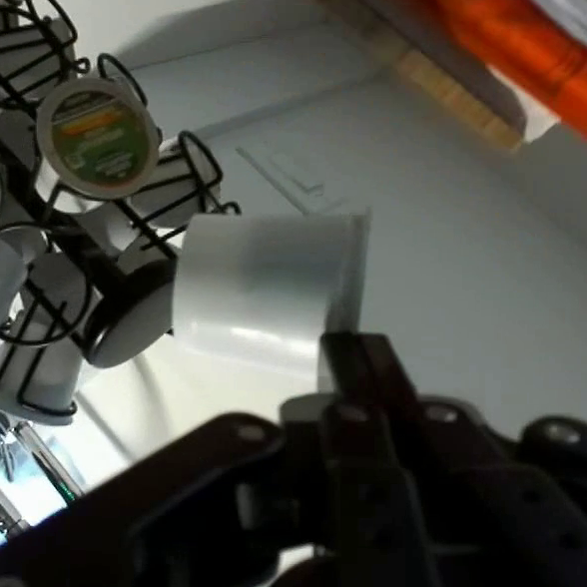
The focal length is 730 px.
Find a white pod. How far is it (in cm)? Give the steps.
Location: (264, 285)
Opposite edges: (174, 289), (361, 304)
Apparent span = sqrt((361 - 174)^2 + (304 - 289)^2) = 188 px
True span ≈ 4.7 cm
Depth = focal length * true span / apparent span = 730 * 4.7 / 188 = 18.2 cm
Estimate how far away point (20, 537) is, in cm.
9.5
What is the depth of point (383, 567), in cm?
8.2
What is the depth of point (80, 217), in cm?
33.2
